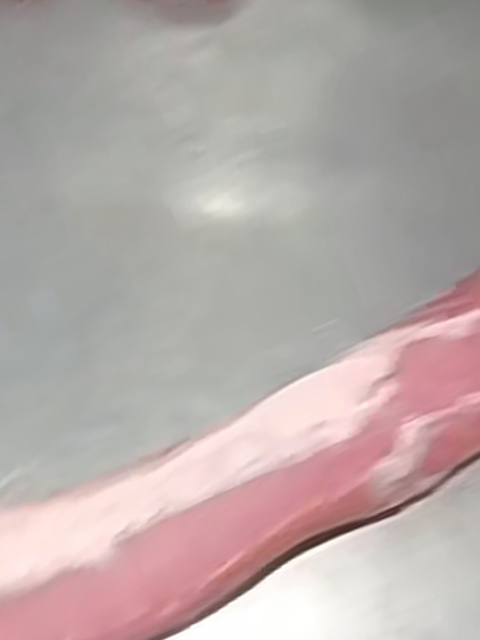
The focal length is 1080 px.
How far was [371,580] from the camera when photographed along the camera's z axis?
0.703m

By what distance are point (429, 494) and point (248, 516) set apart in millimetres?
130

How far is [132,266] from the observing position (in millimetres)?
808

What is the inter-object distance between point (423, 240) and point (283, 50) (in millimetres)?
221

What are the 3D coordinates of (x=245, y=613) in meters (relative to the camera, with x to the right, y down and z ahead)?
(0.003, 0.195, 0.718)

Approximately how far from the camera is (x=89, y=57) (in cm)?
90.6

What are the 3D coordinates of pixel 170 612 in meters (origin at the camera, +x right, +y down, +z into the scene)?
(-0.041, 0.172, 0.637)

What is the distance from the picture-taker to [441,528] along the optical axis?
712 millimetres

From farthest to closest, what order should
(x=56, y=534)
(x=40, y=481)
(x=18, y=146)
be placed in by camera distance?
(x=18, y=146), (x=40, y=481), (x=56, y=534)

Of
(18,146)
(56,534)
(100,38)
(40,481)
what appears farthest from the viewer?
(100,38)

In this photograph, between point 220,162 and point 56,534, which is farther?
point 220,162

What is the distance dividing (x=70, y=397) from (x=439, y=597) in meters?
0.278

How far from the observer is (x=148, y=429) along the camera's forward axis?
724 millimetres

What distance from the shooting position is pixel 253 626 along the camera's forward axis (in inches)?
28.08

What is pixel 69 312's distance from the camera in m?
0.778

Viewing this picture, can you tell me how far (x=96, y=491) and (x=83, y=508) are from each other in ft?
0.044

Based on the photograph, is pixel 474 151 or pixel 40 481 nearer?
pixel 40 481

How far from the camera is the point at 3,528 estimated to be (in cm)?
63.8

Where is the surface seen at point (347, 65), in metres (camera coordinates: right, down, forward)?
(0.090, -0.214, 0.917)

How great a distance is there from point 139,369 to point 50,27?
31.7cm

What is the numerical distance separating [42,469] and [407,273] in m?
0.317

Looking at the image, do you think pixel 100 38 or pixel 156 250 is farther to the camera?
pixel 100 38

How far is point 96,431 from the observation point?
2.395 ft
